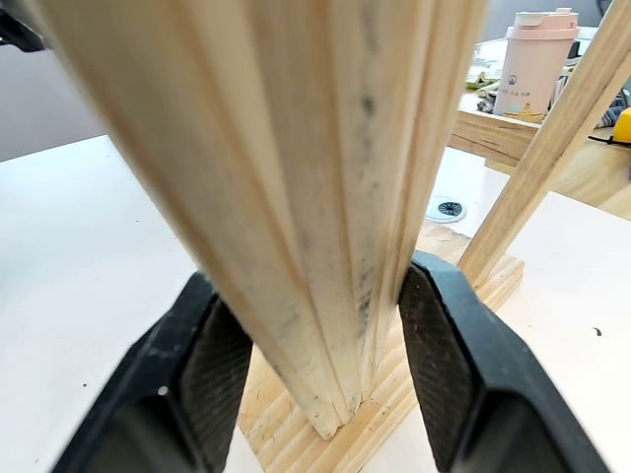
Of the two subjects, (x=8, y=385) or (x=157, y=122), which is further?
(x=8, y=385)

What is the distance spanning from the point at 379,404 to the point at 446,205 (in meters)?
0.25

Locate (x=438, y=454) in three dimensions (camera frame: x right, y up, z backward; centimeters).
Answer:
(2.7, -4.8, -7.0)

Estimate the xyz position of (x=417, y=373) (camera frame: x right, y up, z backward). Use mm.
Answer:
(25, -33, -79)

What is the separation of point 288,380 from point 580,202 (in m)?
0.36

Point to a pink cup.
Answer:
(537, 50)

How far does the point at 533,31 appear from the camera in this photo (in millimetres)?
388

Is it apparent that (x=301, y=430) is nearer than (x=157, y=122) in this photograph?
No

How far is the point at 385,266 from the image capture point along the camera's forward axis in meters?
0.07

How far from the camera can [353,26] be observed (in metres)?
0.04

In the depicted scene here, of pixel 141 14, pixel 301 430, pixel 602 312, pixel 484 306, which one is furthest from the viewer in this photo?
pixel 602 312

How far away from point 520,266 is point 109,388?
0.25 meters

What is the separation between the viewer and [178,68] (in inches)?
1.36

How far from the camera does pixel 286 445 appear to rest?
0.15 meters

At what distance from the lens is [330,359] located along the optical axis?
0.08 metres

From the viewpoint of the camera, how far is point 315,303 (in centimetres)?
6.4

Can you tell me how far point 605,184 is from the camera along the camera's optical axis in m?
0.34

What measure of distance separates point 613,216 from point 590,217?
22 mm
